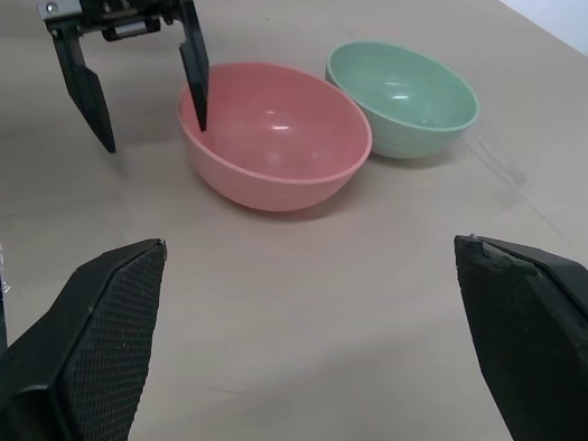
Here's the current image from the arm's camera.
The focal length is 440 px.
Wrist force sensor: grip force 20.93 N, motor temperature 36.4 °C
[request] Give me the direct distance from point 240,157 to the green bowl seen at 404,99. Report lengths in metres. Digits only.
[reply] 0.185
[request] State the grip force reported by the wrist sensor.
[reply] 20.93 N
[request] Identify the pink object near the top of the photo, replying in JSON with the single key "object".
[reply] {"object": "bowl"}
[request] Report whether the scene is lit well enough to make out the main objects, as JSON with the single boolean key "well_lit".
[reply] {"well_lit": true}
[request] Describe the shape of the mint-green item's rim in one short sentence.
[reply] Its rim is rounded and looks oval from this angle.
